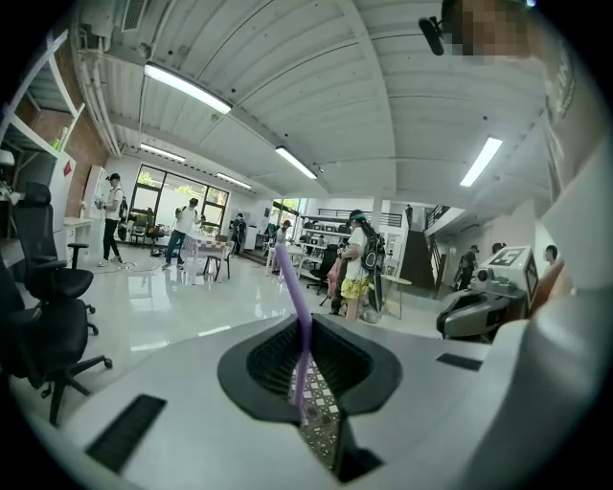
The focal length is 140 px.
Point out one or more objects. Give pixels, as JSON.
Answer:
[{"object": "thin purple straw", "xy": [293, 297]}]

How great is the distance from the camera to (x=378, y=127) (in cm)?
163.4

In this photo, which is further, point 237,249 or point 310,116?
point 237,249

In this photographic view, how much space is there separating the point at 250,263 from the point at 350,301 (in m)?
3.805

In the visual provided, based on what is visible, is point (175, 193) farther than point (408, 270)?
No

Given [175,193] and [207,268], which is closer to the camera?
[207,268]

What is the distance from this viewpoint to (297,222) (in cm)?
481.6

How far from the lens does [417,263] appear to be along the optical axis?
4.650m

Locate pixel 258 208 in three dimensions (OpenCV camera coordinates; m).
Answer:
(-1.822, -1.373, 5.198)

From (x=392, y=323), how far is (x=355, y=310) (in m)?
1.104

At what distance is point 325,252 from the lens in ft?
11.347

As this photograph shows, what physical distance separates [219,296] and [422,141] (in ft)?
13.174

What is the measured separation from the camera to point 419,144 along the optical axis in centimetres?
168.8

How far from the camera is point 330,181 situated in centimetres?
383.5

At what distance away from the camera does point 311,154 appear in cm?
272.5

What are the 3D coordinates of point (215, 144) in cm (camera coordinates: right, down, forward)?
(-210.1, -229.4, 260.2)

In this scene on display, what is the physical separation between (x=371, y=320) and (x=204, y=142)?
490.8cm

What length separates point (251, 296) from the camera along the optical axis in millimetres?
2312
